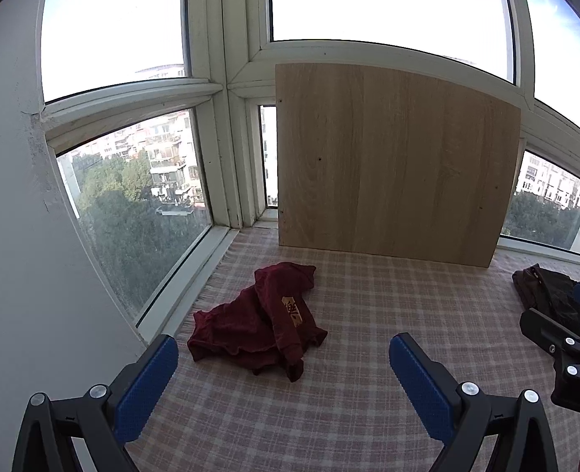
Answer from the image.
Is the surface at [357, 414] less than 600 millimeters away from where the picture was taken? yes
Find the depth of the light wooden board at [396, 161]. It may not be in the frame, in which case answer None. Estimated at 471 millimeters.
